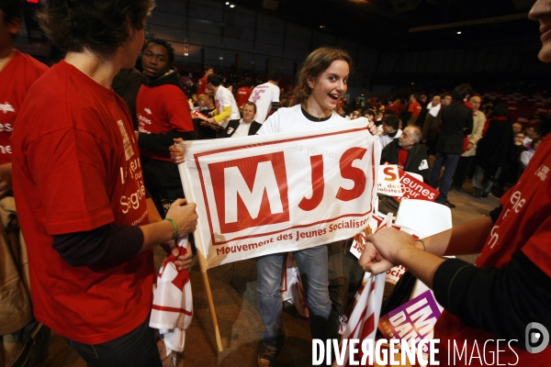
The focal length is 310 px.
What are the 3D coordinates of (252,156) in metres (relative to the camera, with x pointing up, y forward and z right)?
(0.17, 1.99, -0.15)

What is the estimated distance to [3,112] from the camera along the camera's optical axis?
4.76 feet

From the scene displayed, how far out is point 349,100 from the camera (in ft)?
83.7

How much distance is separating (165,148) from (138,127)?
2.01 feet

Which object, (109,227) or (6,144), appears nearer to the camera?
(109,227)

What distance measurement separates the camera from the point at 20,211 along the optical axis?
1034mm

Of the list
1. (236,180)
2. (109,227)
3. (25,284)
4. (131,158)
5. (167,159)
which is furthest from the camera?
(167,159)

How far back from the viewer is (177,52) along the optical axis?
1988cm

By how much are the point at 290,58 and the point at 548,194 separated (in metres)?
24.6

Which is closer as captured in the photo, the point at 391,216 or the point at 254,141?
the point at 254,141

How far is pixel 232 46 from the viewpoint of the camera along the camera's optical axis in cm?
2134

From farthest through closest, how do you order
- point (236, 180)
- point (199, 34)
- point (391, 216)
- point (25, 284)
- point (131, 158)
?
point (199, 34), point (391, 216), point (236, 180), point (25, 284), point (131, 158)

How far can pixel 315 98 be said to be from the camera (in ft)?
7.09

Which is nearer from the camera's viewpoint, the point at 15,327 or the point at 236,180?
the point at 15,327

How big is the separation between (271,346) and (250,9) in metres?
22.4

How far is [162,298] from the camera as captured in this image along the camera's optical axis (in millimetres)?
1301

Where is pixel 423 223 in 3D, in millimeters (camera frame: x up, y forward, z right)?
(-356, 2746, 1323)

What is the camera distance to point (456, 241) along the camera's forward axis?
126 centimetres

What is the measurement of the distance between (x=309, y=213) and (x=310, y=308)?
62 centimetres

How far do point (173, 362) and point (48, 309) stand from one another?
0.67 meters

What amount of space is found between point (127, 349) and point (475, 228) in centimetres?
142

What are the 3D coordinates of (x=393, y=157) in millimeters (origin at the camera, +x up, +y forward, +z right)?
(348, 4098, 1571)

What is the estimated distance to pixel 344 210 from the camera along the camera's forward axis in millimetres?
2211
